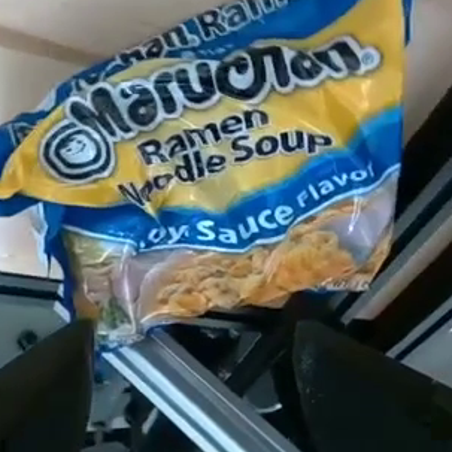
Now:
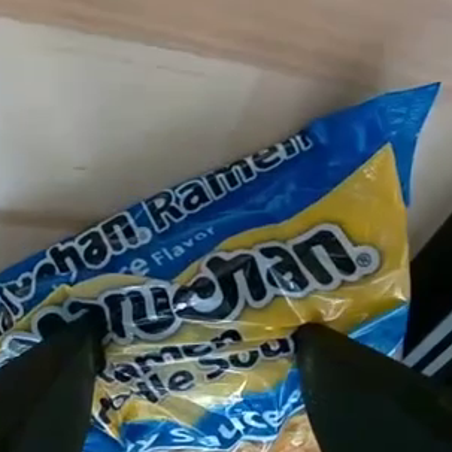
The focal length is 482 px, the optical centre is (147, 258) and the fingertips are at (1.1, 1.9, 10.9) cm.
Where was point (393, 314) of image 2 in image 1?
[387, 120]
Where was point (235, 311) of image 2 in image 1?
[263, 94]
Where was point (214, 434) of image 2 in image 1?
[233, 229]
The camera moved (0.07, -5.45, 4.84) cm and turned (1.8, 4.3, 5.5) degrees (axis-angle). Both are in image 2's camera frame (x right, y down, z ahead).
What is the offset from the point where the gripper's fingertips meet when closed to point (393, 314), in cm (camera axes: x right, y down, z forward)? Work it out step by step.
Match in image 1: (387, 120)
Lens distortion: small
Without the rotation = (387, 120) rotated by (-1.8, -4.3, -5.5) degrees = (329, 121)
Parallax in y = 121 - 314 = -193 px
Pixels from centre = 121 - 258 = -137 px
Depth = (focal length · move down - pixels from centre · move ahead) / parallax = (482 · (-5.45) - (-137) · 4.84) / (-193) = (-2626.9 - (-663.08)) / (-193) = -1963.82 / (-193) = 10.2 cm
Right of the camera = (x - centre x) · depth / focal length = (393 - 147) · 10.2 / 482 = 5.2 cm
Down from the camera = (y - centre y) · depth / focal length = (314 - 258) · 10.2 / 482 = 1.2 cm
From the fingertips = (right, down, depth) - fingertips = (5.2, 1.2, 10.2) - (1.1, 1.9, 10.9) = (4.1, -0.7, -0.7) cm
If I closed now, would that point be between the fingertips? maybe
